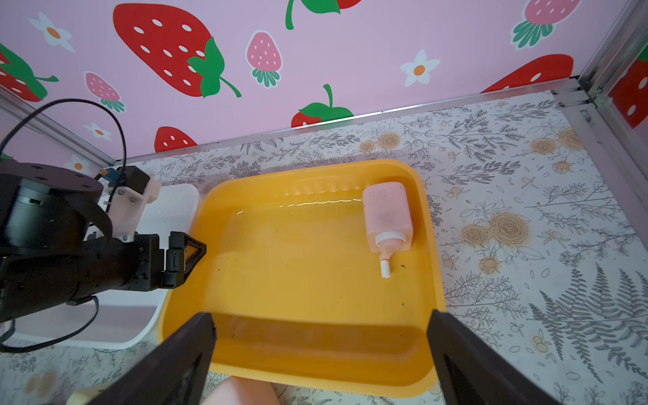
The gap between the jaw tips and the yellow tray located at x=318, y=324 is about ten inches.
